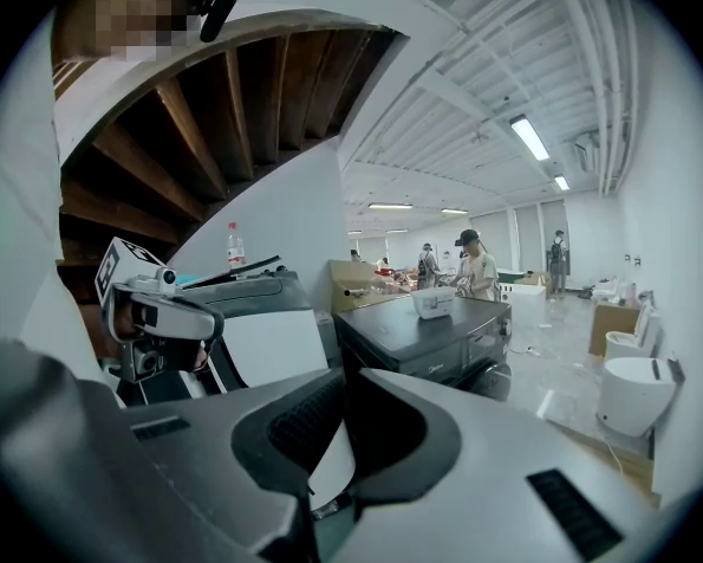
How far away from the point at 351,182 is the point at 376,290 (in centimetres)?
262.1

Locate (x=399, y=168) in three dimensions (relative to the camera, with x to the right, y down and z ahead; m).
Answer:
(0.825, -1.944, 2.700)

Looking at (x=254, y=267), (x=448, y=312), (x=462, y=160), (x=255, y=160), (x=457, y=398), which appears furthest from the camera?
(x=462, y=160)

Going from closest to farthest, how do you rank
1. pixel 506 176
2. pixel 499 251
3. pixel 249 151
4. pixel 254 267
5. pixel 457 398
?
1. pixel 457 398
2. pixel 254 267
3. pixel 249 151
4. pixel 506 176
5. pixel 499 251

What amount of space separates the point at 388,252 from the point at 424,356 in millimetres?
4907

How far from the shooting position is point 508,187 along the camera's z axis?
10.416ft

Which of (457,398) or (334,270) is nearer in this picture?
(457,398)

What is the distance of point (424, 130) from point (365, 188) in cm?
179.0

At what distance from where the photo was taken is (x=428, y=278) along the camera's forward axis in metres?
3.94

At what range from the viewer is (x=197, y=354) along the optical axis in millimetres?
156

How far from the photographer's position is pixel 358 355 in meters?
0.59

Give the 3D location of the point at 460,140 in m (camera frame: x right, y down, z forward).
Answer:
(1.485, -1.952, 1.826)

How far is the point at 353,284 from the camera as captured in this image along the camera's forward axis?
1.66 meters

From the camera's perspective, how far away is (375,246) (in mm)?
5062

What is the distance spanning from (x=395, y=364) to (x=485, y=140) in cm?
233.4

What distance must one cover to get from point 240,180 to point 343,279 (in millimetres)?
1279

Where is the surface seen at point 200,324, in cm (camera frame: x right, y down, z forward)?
(-13.8, 3.9, 13.1)

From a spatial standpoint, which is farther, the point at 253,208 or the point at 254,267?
the point at 253,208

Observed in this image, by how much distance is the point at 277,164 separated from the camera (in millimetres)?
1395

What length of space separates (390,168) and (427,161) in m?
0.63

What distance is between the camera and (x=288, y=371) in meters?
0.40

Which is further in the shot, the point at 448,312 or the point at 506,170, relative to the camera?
the point at 506,170

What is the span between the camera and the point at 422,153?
2235 millimetres
